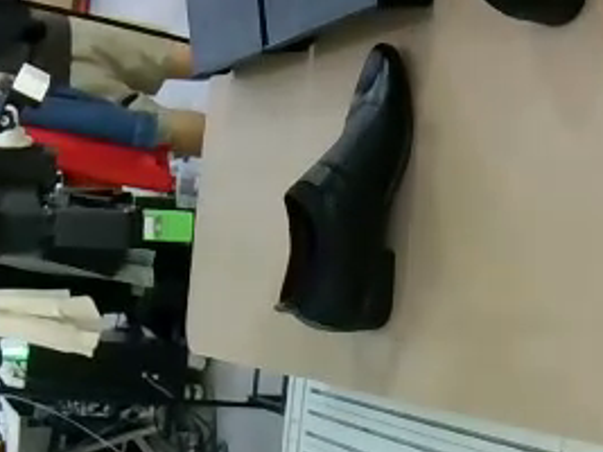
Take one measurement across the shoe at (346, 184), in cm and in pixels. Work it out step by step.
Real span: about 24.1 cm
Edges: (329, 328), (359, 77)
Span in the image = sqrt((359 - 329)^2 + (328 - 77)^2) = 253 px
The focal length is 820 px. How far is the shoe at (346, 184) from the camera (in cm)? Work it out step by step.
Depth = focal length * real span / span in the image = 820 * 24.1 / 253 = 78.1 cm
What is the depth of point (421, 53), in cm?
74.8
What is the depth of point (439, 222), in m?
0.702
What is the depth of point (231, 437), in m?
3.117
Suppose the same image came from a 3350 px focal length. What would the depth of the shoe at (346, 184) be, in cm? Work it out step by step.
Depth = focal length * real span / span in the image = 3350 * 24.1 / 253 = 319.1 cm
